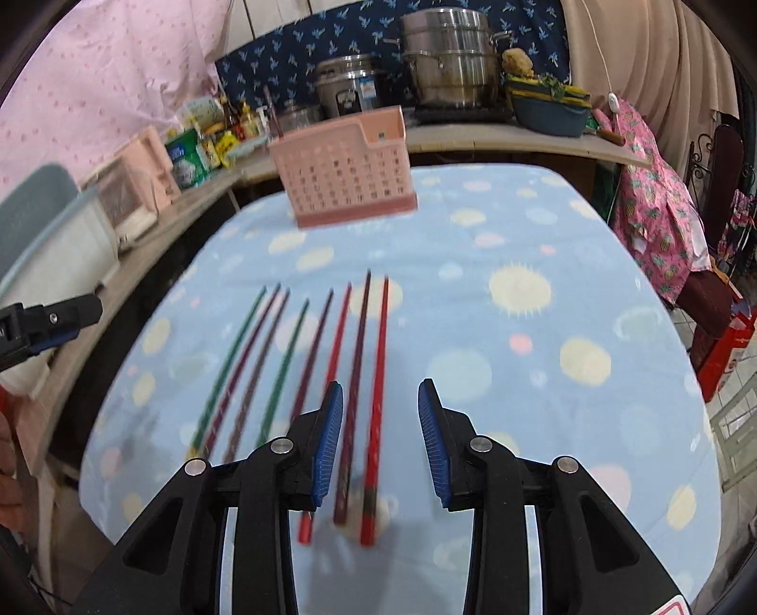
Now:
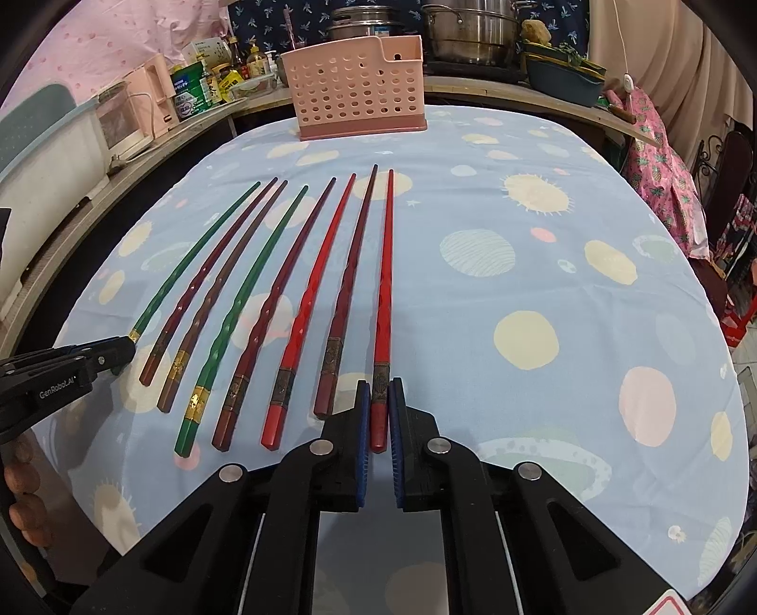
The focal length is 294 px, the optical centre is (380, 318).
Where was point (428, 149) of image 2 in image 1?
[418, 242]
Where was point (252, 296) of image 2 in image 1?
[274, 425]
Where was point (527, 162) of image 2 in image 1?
[513, 244]
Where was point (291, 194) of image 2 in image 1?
[295, 309]
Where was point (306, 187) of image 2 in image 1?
[308, 301]
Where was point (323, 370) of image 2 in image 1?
[337, 491]
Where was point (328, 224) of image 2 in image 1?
[330, 351]
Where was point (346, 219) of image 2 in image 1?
[345, 343]
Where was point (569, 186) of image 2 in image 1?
[554, 269]
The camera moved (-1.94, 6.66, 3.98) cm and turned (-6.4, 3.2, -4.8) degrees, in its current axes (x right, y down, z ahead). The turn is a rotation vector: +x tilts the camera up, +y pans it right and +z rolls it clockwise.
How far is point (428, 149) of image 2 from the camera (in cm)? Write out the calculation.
In image 1: (418, 242)
Lens distortion: too large to triangulate
Depth ≈ 28.8 cm
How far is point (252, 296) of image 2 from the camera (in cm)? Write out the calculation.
In image 1: (274, 425)
Lens distortion: too large to triangulate
Depth ≈ 17.5 cm
